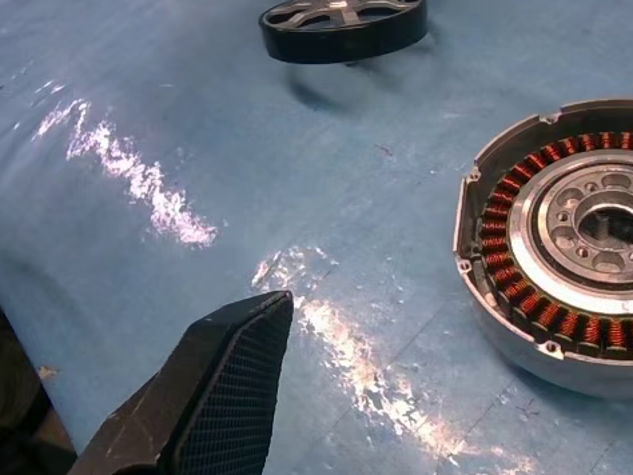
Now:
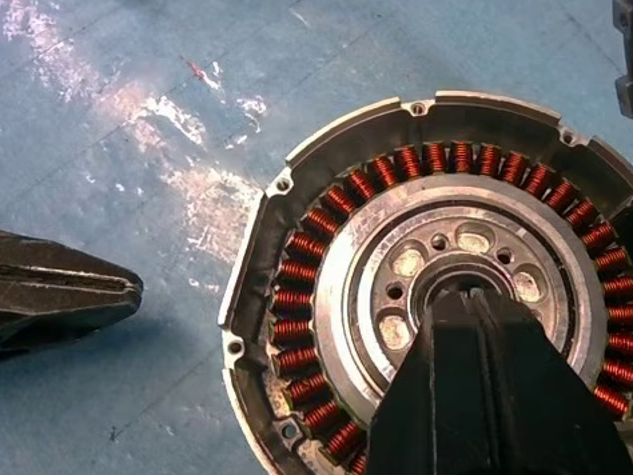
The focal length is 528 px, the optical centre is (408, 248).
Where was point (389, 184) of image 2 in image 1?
[542, 167]
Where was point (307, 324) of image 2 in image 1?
[505, 257]
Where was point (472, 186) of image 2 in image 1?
[601, 154]
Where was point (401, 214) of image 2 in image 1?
[554, 179]
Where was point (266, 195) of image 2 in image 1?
[465, 182]
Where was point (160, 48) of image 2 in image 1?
[362, 143]
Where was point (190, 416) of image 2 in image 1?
[424, 362]
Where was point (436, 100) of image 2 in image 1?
[561, 112]
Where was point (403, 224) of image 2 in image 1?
[557, 185]
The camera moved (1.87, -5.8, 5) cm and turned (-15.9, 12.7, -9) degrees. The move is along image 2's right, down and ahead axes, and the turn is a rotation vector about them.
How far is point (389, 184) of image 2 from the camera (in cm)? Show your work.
Same point in image 1: (542, 167)
Lens distortion: small
Corrected for the turn = (542, 167) rotated by (15.9, -12.7, 9) degrees = (451, 27)
Parallax in y = 27 - 184 = -157 px
Pixels from centre = 27 - 248 = -221 px
Depth = (focal length * move down - pixels from centre * move ahead) / parallax = (528 * (-5.8) - (-221) * 5) / (-157) = (-3062.4 - (-1105)) / (-157) = -1957.4 / (-157) = 12.5 cm
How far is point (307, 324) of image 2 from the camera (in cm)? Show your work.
Same point in image 1: (505, 257)
Lens distortion: small
Corrected for the turn = (505, 257) rotated by (15.9, -12.7, 9) degrees = (397, 115)
Parallax in y = 115 - 324 = -209 px
Pixels from centre = 115 - 248 = -133 px
Depth = (focal length * move down - pixels from centre * move ahead) / parallax = (528 * (-5.8) - (-133) * 5) / (-209) = (-3062.4 - (-665)) / (-209) = -2397.4 / (-209) = 11.5 cm
